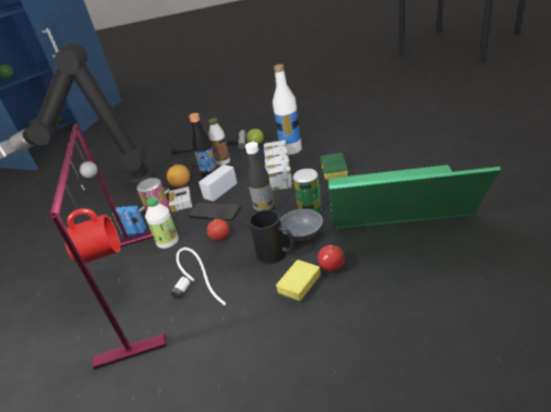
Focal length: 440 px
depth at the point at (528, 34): 2.1m
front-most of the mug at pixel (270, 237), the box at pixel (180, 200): the mug
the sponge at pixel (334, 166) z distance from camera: 1.4m
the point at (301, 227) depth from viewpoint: 1.2m
